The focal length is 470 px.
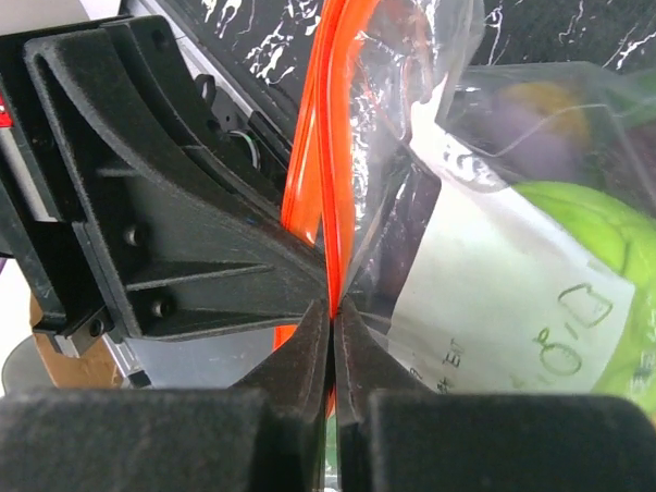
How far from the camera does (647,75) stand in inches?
10.62

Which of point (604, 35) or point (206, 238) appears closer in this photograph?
point (206, 238)

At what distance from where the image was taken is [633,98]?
0.276 metres

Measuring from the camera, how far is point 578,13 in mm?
288

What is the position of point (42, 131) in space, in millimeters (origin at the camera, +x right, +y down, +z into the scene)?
(-78, -31, 129)

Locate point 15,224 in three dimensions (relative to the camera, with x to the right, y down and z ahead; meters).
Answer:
(-0.092, -0.006, 0.141)

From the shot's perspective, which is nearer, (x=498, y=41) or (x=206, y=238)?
(x=206, y=238)

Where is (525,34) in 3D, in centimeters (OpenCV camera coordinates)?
(13.3, -14.2, 31.1)

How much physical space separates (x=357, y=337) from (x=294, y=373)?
0.025 meters

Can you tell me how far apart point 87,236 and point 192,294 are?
0.040 meters

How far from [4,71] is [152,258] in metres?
0.069

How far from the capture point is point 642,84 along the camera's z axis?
0.272 meters

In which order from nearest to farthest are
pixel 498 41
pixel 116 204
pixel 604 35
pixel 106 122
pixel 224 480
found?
1. pixel 224 480
2. pixel 106 122
3. pixel 116 204
4. pixel 604 35
5. pixel 498 41

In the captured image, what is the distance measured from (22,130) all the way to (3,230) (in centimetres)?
3.6

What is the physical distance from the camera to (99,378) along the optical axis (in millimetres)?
1283

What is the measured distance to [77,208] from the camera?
14.2 centimetres

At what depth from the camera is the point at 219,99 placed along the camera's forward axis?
53.8 centimetres

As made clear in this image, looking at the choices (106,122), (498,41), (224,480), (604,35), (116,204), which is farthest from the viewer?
(498,41)

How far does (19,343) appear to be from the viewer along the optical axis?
136.2cm

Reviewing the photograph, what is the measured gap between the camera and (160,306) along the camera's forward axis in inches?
6.63

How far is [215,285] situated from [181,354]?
0.578m

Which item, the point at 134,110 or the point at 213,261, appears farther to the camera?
the point at 213,261

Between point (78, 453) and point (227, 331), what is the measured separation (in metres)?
0.139
